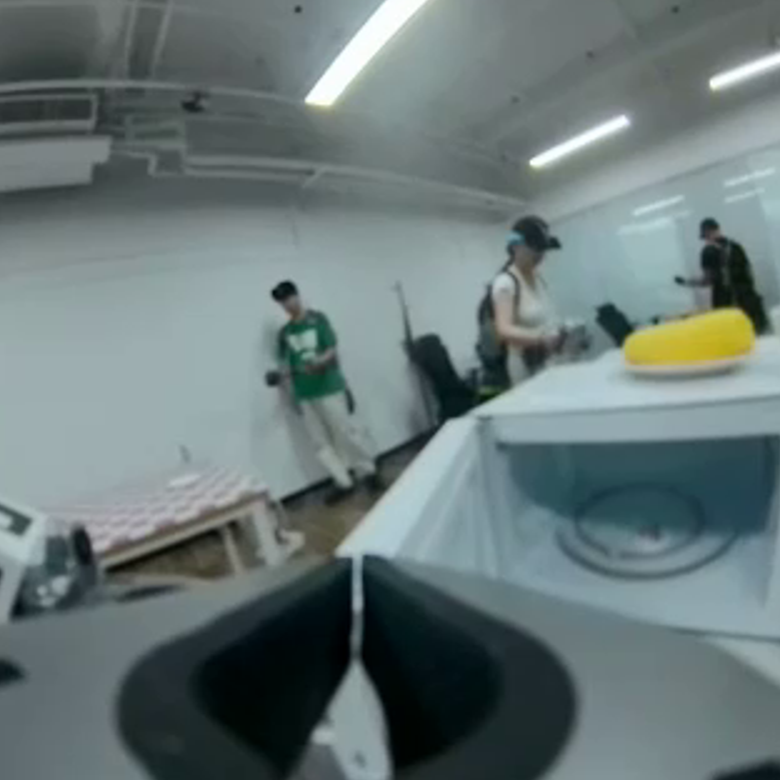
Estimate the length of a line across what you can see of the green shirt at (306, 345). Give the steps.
Real span ≈ 64.1 cm
Endpoints: (297, 317), (323, 395)
Span in pixels = √((323 − 297)² + (395 − 317)²) = 82 px
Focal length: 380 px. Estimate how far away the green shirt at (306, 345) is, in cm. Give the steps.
Distance = focal length × real span ÷ span in pixels = 380 × 64.1 ÷ 82 = 297.0 cm
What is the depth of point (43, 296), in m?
2.251
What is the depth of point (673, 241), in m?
3.724
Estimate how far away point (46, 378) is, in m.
2.228
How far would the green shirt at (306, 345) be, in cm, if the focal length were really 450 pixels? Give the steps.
Distance = focal length × real span ÷ span in pixels = 450 × 64.1 ÷ 82 = 351.8 cm
